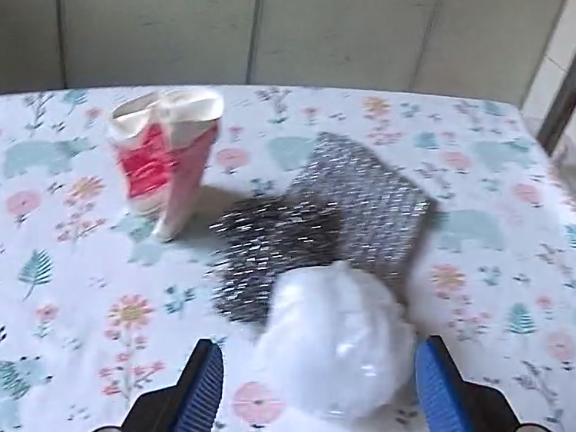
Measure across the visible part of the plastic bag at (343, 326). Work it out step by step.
Physical span ~ 5.8 cm
Opposite edges: (317, 414), (360, 270)
Span in the image = sqrt((360 - 317)**2 + (414 - 270)**2) = 150 px
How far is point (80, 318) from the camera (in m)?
0.20
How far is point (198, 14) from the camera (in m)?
0.84
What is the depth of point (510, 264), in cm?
28.7
